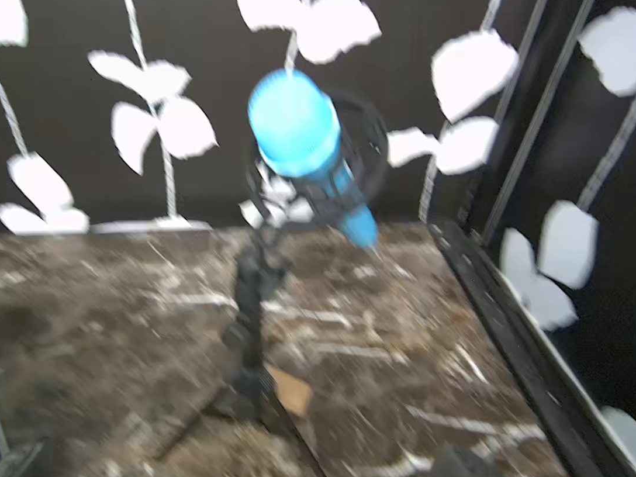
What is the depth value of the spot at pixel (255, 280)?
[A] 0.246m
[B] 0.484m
[A]
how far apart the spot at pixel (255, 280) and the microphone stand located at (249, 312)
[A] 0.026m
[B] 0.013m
[A]
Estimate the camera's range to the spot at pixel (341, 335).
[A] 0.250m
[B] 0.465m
[B]
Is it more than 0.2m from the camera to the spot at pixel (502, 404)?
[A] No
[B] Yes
[B]
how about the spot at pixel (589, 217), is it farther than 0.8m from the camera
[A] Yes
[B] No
[B]
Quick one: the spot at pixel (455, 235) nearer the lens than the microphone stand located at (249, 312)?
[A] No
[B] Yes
[A]
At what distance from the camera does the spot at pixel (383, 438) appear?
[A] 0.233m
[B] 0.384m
[B]
